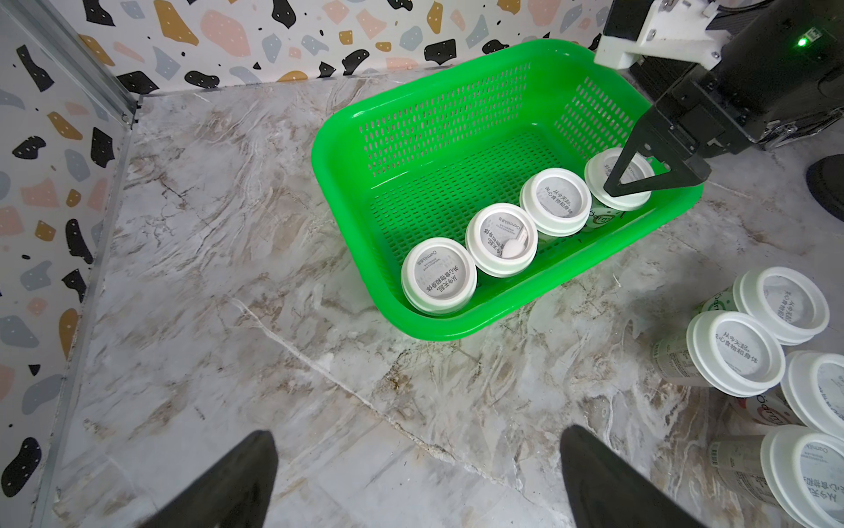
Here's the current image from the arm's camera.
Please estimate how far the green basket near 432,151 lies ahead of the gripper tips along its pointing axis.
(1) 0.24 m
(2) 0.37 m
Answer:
(2)
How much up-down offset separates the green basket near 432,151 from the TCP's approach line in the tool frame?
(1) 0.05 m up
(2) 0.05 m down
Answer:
(1)
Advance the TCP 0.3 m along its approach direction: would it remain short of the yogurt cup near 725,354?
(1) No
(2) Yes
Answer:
(1)
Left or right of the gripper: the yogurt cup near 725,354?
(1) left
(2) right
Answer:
(2)
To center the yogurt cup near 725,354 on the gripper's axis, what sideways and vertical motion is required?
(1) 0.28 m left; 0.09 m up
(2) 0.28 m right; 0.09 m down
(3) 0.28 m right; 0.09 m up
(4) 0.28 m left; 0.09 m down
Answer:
(2)
